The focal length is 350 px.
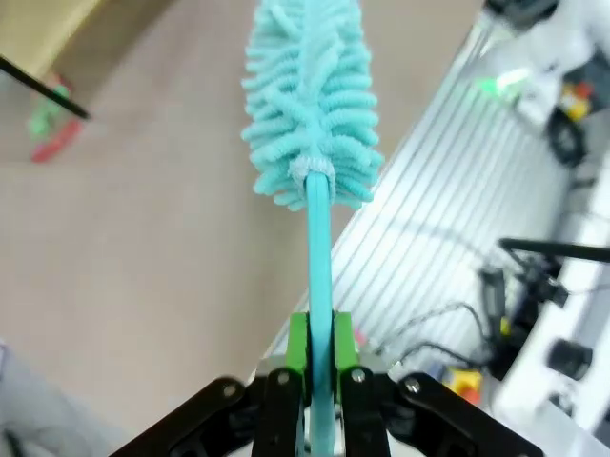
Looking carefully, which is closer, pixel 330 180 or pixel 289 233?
pixel 330 180

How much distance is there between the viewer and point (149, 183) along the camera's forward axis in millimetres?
422

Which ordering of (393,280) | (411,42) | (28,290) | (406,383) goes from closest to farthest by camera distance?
(406,383)
(28,290)
(411,42)
(393,280)

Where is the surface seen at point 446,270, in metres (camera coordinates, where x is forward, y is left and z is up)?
(0.665, -0.277, -0.073)

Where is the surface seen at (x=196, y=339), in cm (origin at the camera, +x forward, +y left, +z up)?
(44.9, 15.7, -14.5)

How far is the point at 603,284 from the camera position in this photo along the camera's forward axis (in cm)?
64.0

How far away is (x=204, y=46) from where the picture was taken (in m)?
0.42

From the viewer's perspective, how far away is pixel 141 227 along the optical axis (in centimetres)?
42.4

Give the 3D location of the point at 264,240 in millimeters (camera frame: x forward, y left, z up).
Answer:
(456, 60, -7)

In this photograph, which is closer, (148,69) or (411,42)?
(148,69)

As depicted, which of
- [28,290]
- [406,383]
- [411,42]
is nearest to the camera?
[406,383]

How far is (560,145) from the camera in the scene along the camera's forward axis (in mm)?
689

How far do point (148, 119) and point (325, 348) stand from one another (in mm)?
414

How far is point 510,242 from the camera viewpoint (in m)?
0.54

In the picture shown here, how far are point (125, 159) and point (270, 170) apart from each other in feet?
1.17

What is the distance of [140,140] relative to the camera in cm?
41.5

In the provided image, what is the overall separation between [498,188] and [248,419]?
74.1 centimetres

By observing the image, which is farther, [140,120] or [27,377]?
[27,377]

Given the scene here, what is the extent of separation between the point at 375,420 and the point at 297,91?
0.13m

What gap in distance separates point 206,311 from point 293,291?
4.82 inches

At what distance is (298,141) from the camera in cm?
14.2

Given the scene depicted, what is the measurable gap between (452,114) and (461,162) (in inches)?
3.99

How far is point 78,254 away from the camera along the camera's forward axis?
1.338 feet
